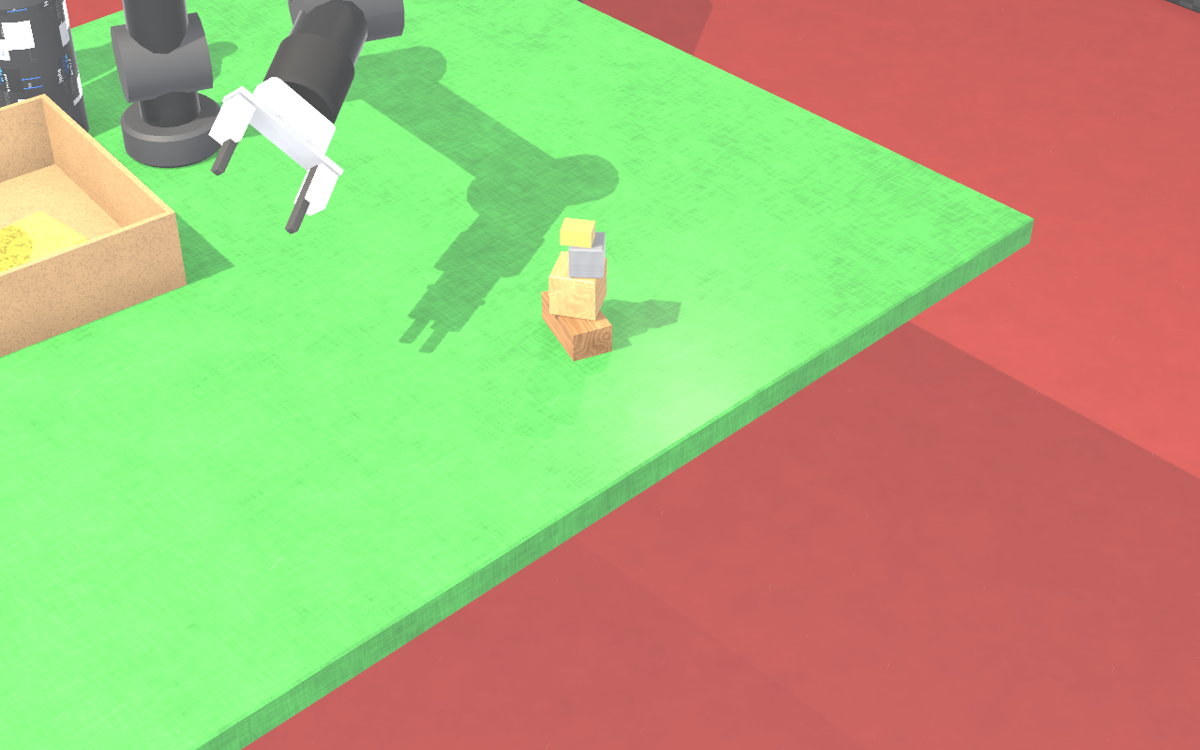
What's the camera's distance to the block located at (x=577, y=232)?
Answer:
It's roughly 1.48 m from the lens.
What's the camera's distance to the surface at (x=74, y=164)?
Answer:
It's roughly 1.72 m from the lens.
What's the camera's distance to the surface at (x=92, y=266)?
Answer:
It's roughly 1.54 m from the lens.
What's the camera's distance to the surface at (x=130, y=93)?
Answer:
It's roughly 1.72 m from the lens.
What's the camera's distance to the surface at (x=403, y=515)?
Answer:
It's roughly 1.38 m from the lens.
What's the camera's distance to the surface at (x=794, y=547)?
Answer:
It's roughly 2.51 m from the lens.
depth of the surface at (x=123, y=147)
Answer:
It's 1.80 m away.
